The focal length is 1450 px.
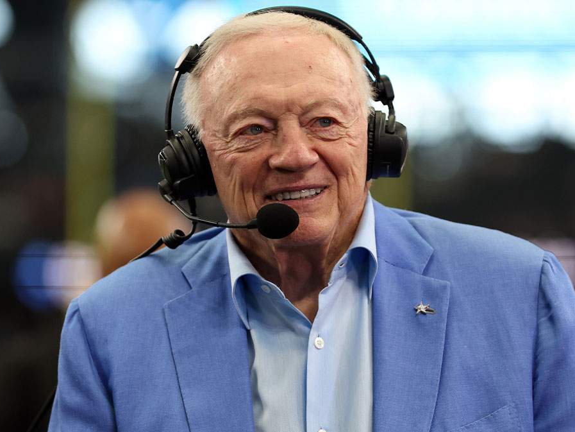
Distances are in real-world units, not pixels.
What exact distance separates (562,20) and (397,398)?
489cm

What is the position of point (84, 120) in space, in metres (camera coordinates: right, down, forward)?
(-1.00, -0.47, 7.12)

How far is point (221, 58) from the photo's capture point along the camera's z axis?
2748 mm

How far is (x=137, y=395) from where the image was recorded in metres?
2.60

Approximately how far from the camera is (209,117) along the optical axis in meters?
2.81

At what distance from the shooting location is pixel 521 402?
8.11 feet

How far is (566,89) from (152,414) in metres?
4.86

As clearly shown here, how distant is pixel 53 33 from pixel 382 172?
458 centimetres

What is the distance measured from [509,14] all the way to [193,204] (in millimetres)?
4414

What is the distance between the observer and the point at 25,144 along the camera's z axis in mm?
7069

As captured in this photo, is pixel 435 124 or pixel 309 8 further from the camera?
pixel 435 124

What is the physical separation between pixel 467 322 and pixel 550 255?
0.25 meters

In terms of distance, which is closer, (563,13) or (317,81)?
(317,81)

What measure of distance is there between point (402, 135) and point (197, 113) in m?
0.42

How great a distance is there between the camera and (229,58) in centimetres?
271

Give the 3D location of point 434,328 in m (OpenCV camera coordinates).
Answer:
(0.27, 0.21, 2.64)

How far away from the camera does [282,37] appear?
2.67m

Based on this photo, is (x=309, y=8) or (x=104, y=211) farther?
(x=104, y=211)

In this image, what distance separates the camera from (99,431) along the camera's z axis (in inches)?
103

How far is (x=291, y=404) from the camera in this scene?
2.59m

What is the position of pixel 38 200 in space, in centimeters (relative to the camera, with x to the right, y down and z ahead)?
(-122, -8, 707)
